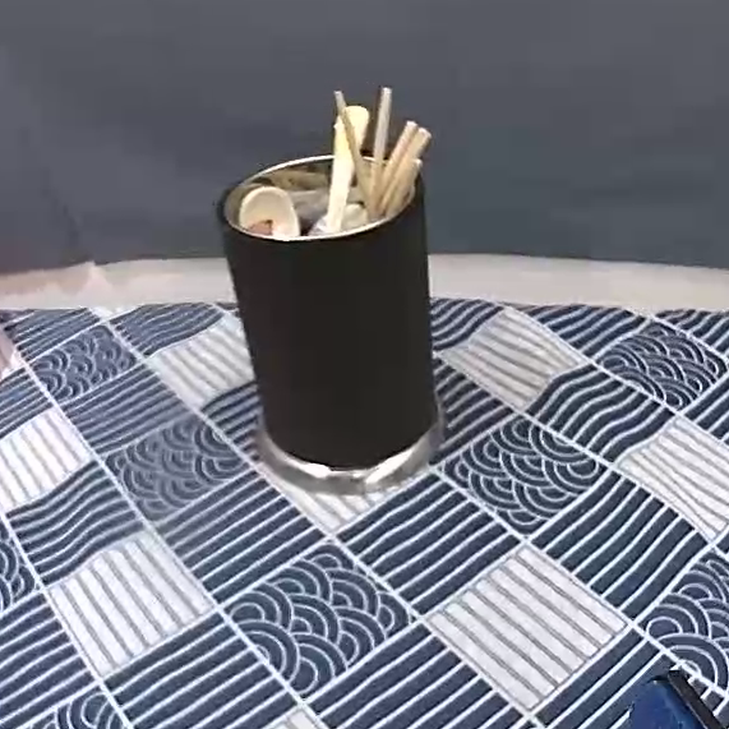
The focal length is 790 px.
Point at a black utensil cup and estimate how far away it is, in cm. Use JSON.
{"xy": [337, 313], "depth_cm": 37.4}
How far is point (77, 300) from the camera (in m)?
0.69
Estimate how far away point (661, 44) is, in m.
0.42
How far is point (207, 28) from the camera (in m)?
0.49
